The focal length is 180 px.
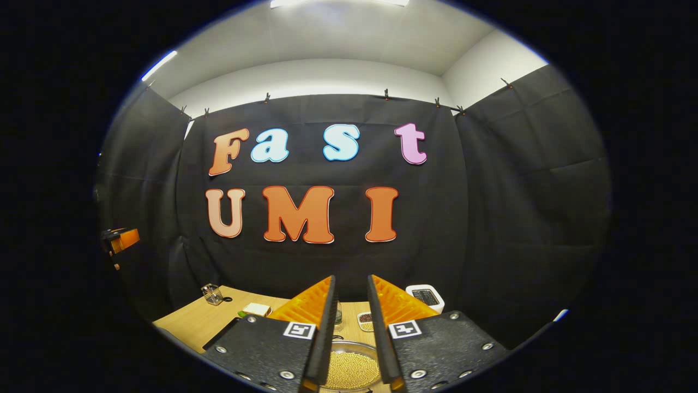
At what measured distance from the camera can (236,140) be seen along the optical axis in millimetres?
791

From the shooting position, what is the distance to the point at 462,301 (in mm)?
678

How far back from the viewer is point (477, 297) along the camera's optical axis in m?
0.593

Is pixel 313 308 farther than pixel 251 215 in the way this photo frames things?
No

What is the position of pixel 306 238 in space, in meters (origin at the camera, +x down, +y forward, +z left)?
(0.198, 0.775, 0.196)

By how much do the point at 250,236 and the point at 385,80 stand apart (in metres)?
1.715

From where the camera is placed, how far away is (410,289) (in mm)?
556

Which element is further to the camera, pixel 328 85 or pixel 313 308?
pixel 328 85

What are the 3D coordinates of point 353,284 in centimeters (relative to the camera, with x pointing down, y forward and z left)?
(47.4, 78.4, -2.2)

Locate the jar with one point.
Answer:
[212, 295]

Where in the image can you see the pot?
[351, 370]

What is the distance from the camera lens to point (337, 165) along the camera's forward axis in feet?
2.658

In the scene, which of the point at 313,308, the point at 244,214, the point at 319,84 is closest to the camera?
the point at 313,308

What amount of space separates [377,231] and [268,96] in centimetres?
111.6

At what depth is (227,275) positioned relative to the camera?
732mm

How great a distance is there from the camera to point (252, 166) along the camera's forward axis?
2.581ft

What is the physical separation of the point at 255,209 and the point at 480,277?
1.219m

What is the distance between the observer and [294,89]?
1.057m

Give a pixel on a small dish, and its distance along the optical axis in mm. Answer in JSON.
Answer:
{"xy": [366, 321], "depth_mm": 519}

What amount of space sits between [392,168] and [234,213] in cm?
84.6
